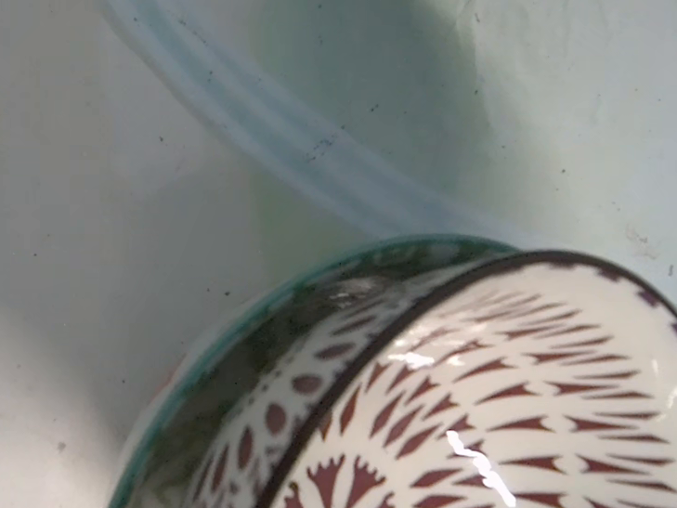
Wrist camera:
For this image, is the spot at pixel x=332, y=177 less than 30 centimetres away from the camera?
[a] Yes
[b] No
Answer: [a]
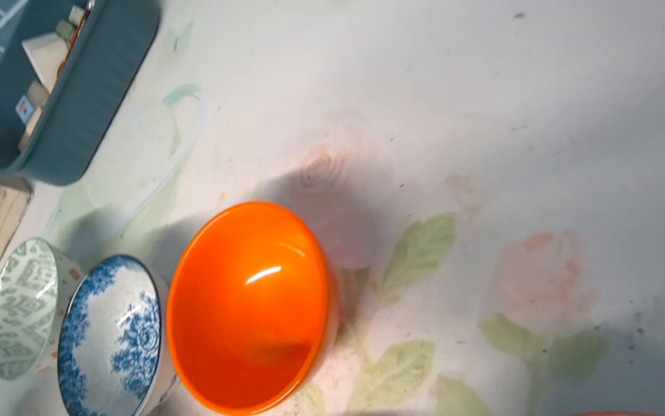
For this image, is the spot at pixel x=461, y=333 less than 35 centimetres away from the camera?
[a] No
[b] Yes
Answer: [b]
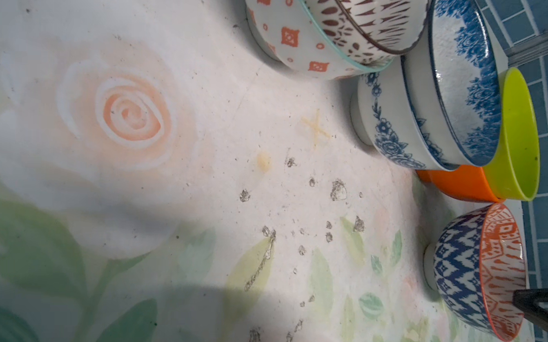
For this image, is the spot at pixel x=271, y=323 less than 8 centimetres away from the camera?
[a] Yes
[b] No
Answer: [b]
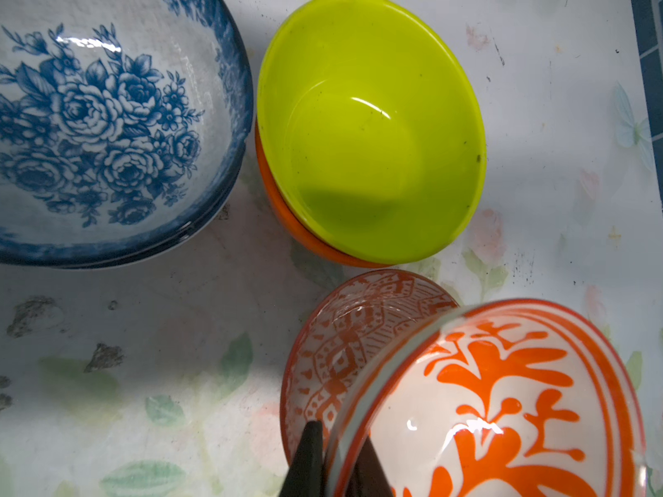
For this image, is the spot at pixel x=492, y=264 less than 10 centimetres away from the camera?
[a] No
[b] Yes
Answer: [a]
